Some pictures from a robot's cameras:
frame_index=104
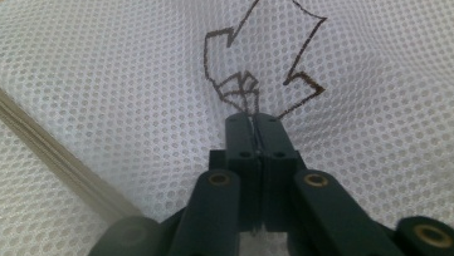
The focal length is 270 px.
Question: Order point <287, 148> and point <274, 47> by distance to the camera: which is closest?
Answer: point <287, 148>

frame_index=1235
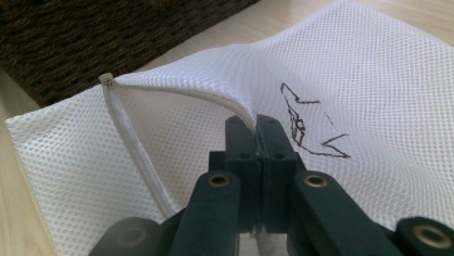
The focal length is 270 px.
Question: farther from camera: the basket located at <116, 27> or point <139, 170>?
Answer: the basket located at <116, 27>

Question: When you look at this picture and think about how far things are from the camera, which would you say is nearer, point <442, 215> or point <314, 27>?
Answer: point <442, 215>

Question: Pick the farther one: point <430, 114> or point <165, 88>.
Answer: point <430, 114>

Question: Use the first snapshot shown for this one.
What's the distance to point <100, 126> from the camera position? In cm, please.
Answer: around 9.9 centimetres

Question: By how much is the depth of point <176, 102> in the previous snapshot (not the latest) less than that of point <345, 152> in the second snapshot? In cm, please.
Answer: 9.2 centimetres

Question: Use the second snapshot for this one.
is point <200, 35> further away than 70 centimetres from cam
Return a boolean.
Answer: false

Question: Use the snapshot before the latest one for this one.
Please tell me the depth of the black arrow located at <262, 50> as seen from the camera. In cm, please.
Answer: around 11.1 centimetres

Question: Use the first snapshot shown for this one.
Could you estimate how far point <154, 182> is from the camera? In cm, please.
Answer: around 9.1 centimetres

